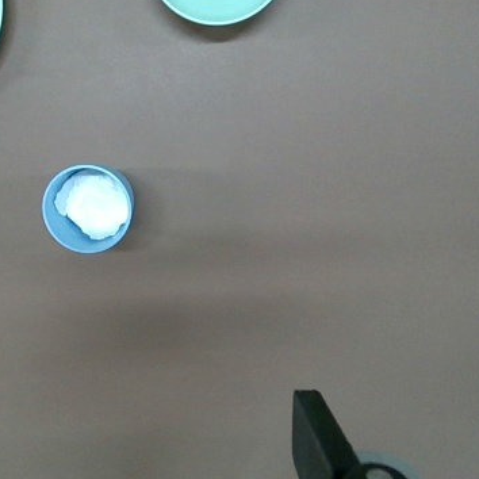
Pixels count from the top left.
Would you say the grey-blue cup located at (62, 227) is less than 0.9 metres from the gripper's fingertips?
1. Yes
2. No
1
